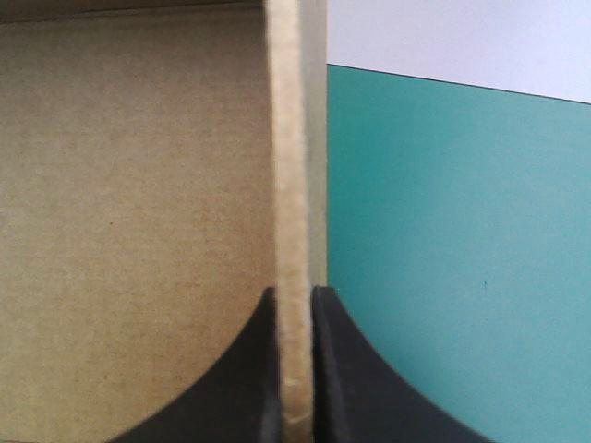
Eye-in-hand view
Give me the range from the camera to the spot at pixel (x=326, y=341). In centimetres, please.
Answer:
Roughly 9.0 cm from the viewpoint.
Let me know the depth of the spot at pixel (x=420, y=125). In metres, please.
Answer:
0.508 m.
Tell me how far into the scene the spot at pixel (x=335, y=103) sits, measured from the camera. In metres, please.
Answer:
Its depth is about 0.559 m.
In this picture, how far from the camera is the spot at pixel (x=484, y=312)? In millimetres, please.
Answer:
I'd say 400 mm.
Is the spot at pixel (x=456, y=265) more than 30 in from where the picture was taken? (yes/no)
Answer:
no
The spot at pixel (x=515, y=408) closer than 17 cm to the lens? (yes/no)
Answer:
no
